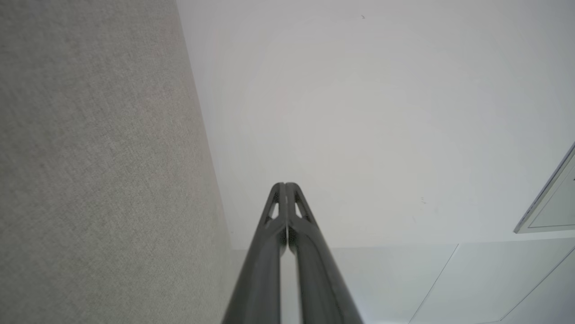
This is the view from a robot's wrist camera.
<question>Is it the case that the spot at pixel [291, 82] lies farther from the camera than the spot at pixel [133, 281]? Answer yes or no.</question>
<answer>Yes</answer>
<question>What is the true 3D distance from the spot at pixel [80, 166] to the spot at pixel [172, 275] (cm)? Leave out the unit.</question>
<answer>17.6</answer>
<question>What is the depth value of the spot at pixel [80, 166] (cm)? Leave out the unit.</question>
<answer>15.4</answer>
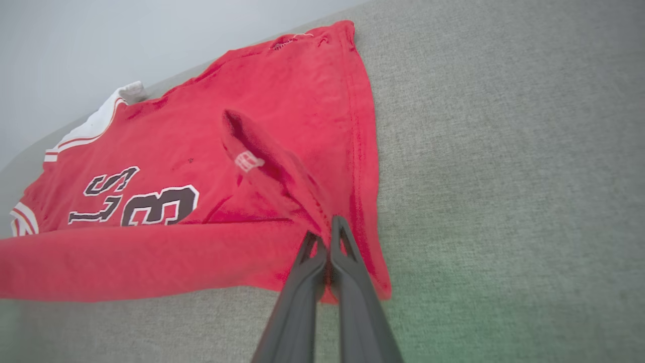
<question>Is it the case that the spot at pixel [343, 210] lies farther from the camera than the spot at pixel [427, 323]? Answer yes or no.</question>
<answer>Yes</answer>
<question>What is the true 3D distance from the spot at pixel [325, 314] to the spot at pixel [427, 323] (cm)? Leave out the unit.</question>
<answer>5.0</answer>
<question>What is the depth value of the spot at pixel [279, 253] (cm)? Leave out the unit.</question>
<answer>13.7</answer>
